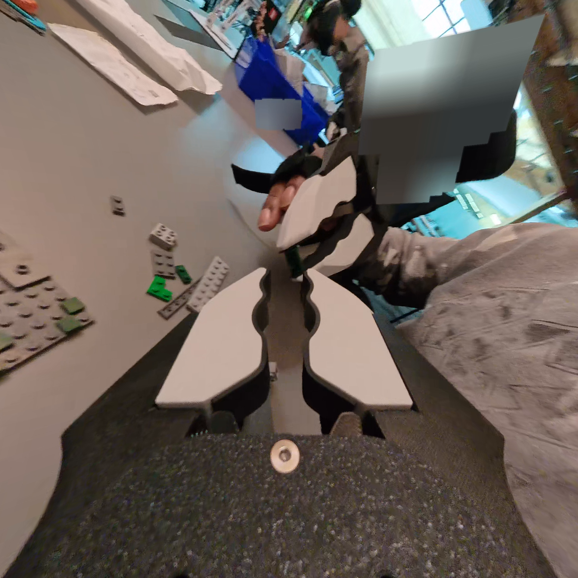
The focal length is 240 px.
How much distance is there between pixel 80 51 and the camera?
0.26m

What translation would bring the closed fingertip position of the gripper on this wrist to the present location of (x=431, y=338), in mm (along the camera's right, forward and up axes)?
(170, 145, -68)

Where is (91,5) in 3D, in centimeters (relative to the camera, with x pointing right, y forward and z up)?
(-24.4, 29.9, 34.9)

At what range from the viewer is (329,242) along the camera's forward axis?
0.18 metres

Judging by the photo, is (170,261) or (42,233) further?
(170,261)

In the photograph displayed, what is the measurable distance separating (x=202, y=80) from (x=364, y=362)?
18.60 inches

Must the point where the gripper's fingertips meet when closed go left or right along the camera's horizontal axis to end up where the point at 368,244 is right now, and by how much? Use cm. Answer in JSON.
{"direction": "right", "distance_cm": 6.8}

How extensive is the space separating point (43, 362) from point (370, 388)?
15.3 cm

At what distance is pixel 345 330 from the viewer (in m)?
0.09

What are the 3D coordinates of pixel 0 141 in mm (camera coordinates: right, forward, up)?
(-189, 159, 96)

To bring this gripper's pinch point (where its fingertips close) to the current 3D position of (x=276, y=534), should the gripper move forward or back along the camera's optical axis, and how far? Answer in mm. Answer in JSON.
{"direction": "back", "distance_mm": 104}

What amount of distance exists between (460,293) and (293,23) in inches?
256.22

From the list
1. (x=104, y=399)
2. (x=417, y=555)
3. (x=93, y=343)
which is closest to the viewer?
(x=417, y=555)

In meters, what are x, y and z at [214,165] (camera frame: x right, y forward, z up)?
(-0.103, 0.335, 0.170)

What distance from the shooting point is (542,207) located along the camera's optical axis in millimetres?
4121

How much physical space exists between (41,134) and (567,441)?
437mm

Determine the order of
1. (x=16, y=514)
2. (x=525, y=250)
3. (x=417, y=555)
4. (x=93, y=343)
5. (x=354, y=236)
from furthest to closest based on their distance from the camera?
(x=525, y=250) > (x=354, y=236) > (x=93, y=343) > (x=16, y=514) > (x=417, y=555)

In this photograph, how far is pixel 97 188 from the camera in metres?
0.19

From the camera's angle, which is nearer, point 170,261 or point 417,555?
point 417,555

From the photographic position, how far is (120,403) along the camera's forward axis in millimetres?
62

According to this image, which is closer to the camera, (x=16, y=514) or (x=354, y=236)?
(x=16, y=514)

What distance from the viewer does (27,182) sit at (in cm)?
15.7

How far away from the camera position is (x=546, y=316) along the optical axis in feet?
0.73

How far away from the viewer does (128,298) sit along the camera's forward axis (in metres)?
0.16

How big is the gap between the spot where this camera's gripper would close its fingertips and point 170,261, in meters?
0.11

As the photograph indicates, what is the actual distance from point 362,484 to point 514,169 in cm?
694.3

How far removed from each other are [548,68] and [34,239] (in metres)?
5.88
